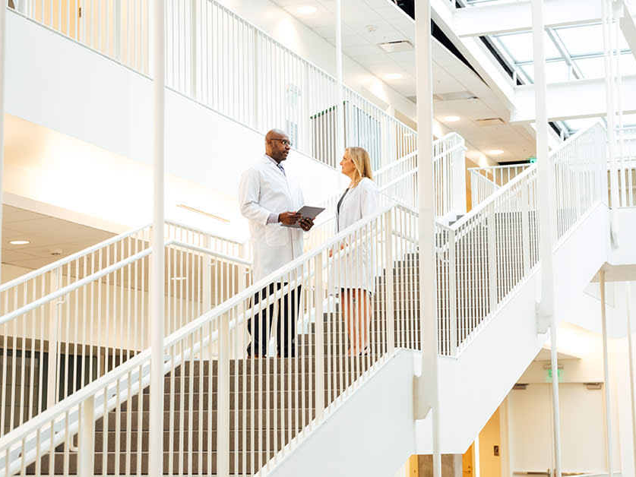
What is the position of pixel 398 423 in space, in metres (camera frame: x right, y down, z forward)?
(0.53, 1.21, 5.95)

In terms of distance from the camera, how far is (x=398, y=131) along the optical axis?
1745 centimetres

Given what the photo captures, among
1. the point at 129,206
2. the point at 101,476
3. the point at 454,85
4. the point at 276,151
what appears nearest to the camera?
the point at 101,476

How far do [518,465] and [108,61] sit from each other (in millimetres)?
15153

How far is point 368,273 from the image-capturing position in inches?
228

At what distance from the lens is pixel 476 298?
718 centimetres

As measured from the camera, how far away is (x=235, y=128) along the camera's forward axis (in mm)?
9776

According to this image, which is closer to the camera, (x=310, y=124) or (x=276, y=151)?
(x=276, y=151)

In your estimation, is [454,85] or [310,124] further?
[454,85]

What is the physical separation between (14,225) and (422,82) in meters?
4.99

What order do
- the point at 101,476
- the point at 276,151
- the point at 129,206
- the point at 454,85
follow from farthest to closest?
the point at 454,85 > the point at 129,206 > the point at 276,151 > the point at 101,476

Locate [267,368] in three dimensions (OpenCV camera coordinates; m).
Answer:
(-0.26, 0.68, 4.78)

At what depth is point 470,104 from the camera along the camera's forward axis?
1901 cm

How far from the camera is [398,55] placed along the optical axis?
1692 cm

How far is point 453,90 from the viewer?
18.2m

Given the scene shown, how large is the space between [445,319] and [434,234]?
0.80 meters

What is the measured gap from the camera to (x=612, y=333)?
756 inches

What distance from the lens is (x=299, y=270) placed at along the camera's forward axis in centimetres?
527

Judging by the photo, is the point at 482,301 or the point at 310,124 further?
the point at 310,124

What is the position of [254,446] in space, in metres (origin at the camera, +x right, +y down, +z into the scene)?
(-0.32, 1.05, 4.58)

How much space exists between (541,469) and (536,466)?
14 centimetres

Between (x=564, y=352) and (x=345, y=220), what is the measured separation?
12.8m

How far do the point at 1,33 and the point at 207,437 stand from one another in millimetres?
3461
